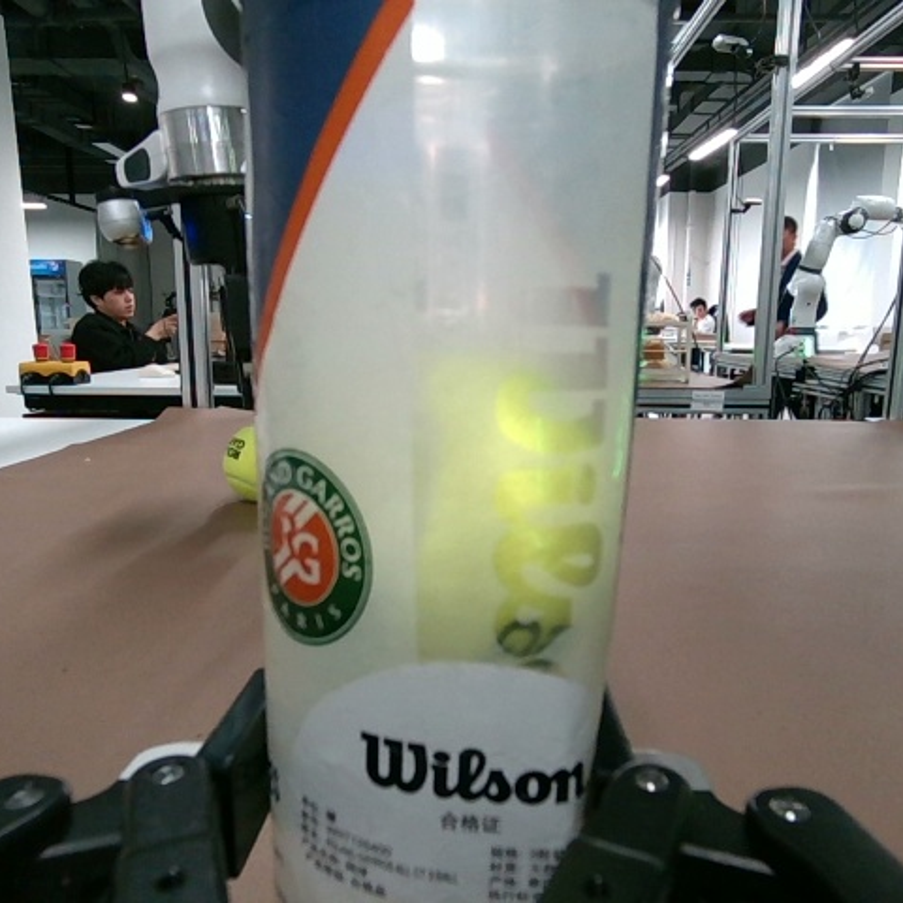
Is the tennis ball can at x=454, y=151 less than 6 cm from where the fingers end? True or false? false
